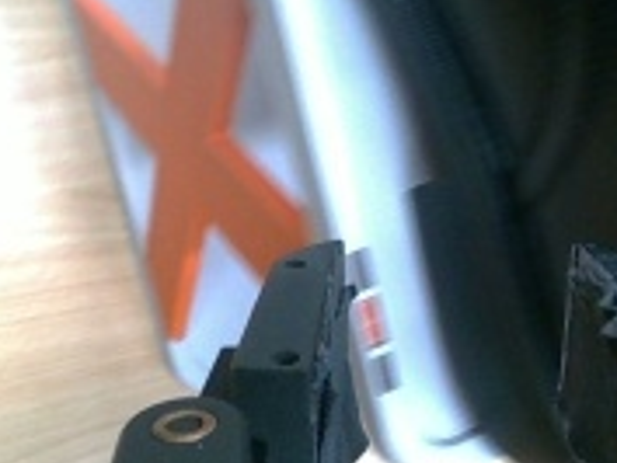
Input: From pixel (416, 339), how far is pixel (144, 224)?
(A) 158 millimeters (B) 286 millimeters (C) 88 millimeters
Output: (A)
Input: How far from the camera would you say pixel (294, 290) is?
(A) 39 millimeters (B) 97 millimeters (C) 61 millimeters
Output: (B)
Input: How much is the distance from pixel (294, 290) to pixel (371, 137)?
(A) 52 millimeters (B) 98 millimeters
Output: (B)
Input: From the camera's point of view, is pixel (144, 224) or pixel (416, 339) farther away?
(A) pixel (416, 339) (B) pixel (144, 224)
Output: (B)
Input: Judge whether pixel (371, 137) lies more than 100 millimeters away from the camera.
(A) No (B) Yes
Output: (B)
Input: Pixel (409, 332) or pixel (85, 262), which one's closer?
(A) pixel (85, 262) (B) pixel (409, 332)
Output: (B)
